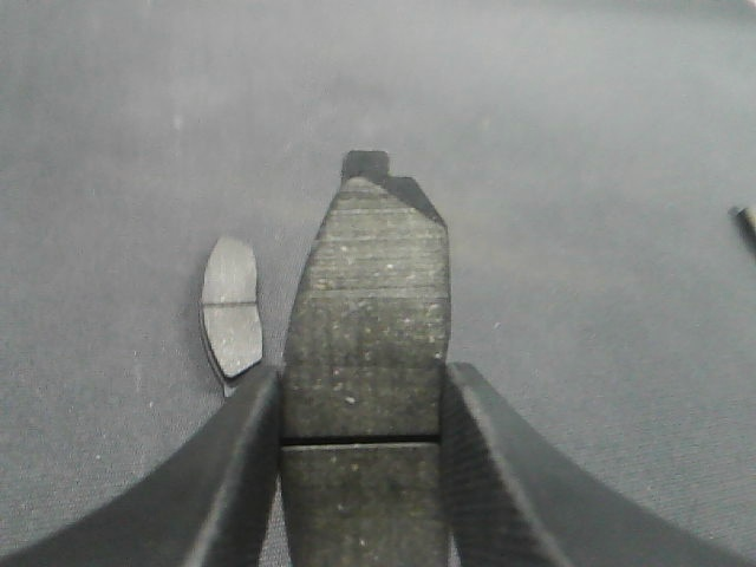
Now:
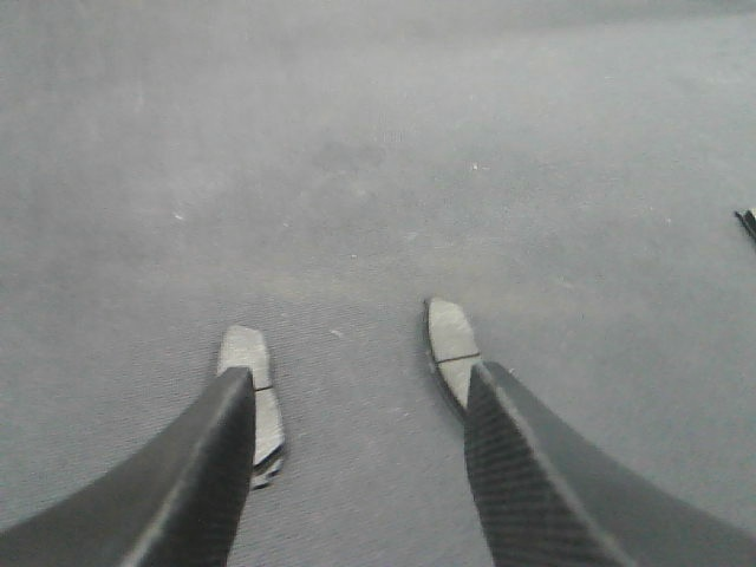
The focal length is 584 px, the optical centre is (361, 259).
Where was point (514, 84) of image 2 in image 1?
[534, 52]
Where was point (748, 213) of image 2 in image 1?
[742, 212]
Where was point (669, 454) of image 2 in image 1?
[639, 424]
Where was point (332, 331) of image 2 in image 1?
hidden
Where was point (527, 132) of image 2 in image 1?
[541, 100]
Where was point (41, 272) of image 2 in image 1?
[27, 153]
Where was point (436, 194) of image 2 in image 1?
[444, 144]
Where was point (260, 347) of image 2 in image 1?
[249, 264]
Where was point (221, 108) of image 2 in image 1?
[234, 22]
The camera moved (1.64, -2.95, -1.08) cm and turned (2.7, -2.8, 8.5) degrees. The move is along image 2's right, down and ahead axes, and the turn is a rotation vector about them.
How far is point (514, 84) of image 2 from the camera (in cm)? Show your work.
Same point in image 1: (534, 52)
Lens distortion: small
Corrected for the turn = (534, 52) rotated by (-2.7, 2.8, -8.5) degrees = (532, 54)
Parallax in y = 54 - 84 = -30 px
Pixels from centre = 54 - 259 = -205 px
Depth = (focal length * move down - pixels from centre * move ahead) / parallax = (584 * (-2.95) - (-205) * (-1.08)) / (-30) = (-1722.8 - 221.4) / (-30) = -1944.2 / (-30) = 64.8 cm
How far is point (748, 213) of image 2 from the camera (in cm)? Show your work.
Same point in image 1: (742, 212)
Lens distortion: small
Corrected for the turn = (742, 212) rotated by (-2.7, 2.8, -8.5) degrees = (772, 179)
Parallax in y = 179 - 213 = -34 px
Pixels from centre = 179 - 259 = -80 px
Depth = (focal length * move down - pixels from centre * move ahead) / parallax = (584 * (-2.95) - (-80) * (-1.08)) / (-34) = (-1722.8 - 86.4) / (-34) = -1809.2 / (-34) = 53.2 cm
